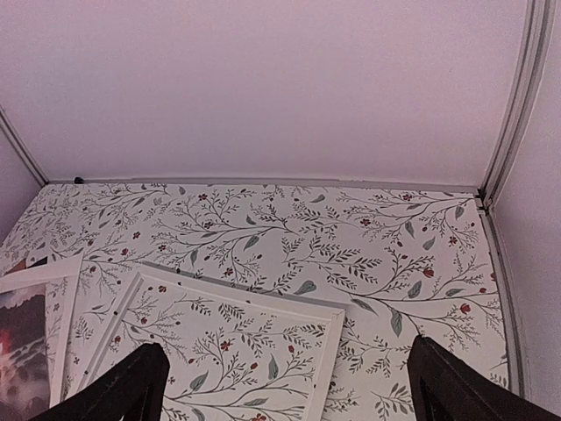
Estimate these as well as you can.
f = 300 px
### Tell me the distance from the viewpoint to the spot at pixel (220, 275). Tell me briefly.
Looks like 42.7 centimetres.

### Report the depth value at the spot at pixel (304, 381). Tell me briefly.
About 30.7 centimetres.

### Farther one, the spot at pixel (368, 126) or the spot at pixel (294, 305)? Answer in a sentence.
The spot at pixel (368, 126) is deeper.

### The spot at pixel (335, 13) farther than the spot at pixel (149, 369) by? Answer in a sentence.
I'd say 24.5 centimetres.

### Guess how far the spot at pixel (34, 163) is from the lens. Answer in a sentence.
Its depth is about 70.0 centimetres.

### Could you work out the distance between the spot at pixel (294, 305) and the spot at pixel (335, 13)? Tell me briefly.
Best guess: 38.8 centimetres.

